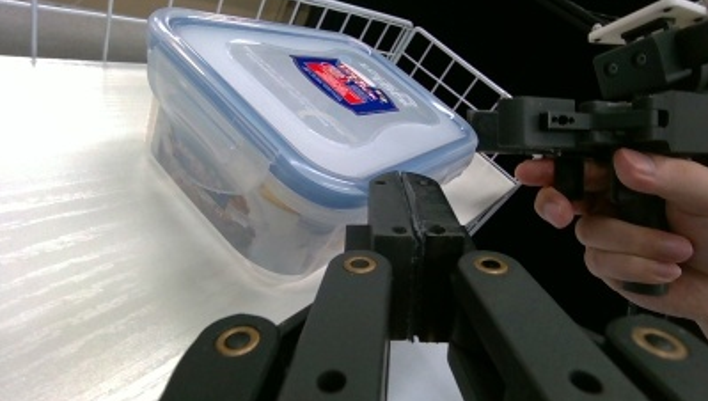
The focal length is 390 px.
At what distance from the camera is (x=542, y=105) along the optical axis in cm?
17.8

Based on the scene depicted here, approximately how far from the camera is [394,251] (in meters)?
0.082

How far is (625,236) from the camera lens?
0.686 feet

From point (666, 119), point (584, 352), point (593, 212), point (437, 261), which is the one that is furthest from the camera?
point (593, 212)

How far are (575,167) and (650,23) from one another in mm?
91

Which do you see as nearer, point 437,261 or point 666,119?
point 437,261

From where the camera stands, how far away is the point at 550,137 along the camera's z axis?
0.180 meters

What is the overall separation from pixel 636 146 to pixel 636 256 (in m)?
0.064

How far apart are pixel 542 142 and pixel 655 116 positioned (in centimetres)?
4.8

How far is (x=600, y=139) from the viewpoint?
179 mm

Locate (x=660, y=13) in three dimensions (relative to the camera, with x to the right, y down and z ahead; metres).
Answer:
(0.170, -0.104, 0.207)

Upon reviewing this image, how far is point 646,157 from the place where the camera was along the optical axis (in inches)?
7.06

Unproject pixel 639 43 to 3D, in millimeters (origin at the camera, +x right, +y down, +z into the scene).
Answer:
(160, -88, 211)

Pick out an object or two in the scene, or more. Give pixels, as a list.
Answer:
- container (288, 146)

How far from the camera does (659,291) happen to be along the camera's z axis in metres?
0.211

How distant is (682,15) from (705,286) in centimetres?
14.9

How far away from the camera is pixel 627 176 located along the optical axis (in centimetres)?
18.0
